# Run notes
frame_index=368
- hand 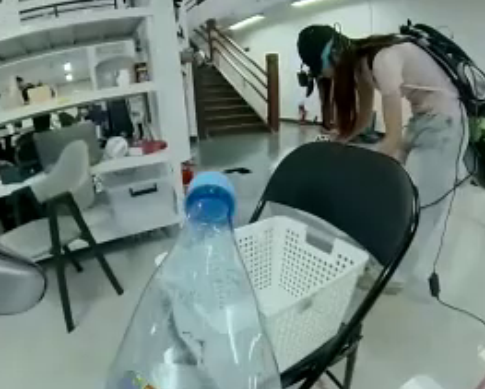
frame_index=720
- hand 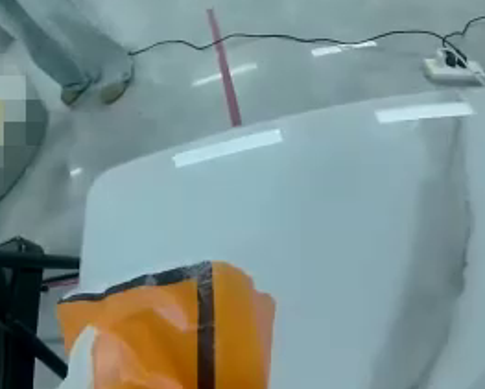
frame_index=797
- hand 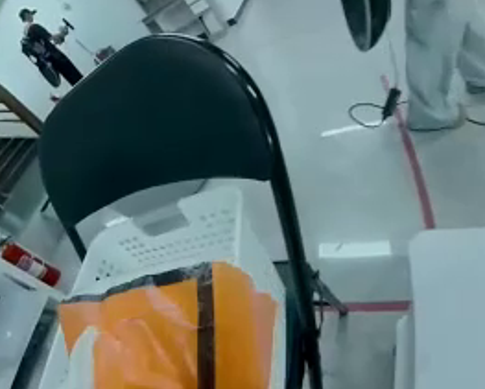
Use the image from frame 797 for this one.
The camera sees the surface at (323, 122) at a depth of 1399 millimetres.
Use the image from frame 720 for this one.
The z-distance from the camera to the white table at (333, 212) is 208 millimetres.
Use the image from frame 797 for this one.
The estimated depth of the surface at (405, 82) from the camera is 1368 millimetres.
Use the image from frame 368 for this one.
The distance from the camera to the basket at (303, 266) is 661 millimetres.
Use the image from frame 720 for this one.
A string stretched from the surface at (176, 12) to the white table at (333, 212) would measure 1625 millimetres.
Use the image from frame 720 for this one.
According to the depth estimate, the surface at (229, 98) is 950 millimetres from the camera.
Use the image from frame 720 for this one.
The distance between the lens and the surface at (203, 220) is 225 millimetres.
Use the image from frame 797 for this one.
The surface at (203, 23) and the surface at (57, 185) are 3612 millimetres apart.
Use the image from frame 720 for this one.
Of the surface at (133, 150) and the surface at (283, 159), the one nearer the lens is the surface at (283, 159).
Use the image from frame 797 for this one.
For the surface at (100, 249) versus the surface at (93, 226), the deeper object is the surface at (93, 226).
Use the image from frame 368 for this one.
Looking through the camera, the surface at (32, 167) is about 1367 millimetres away.
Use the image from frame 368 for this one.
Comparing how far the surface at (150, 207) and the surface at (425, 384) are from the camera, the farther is the surface at (150, 207).
